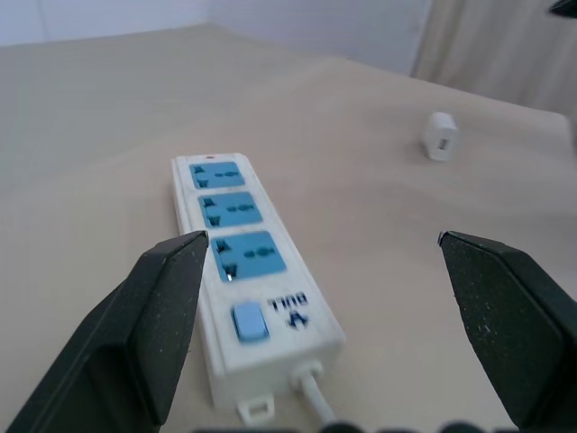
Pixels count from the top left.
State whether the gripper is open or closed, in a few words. It is open.
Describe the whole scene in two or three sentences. A white power strip with three blue socket panels and a blue switch lies on a plain, light brown surface, with its white cord running toward the bottom of the picture. A small white object sits farther back on the right. Black gripper fingers reach in from both sides.
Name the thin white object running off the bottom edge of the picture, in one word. Cord
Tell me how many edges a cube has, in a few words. Twelve edges.
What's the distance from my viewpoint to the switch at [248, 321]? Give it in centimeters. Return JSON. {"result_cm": 15.0}
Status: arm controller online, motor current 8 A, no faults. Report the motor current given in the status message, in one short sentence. The motor current is 8 A.
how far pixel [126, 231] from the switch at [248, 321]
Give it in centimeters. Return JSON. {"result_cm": 12.8}
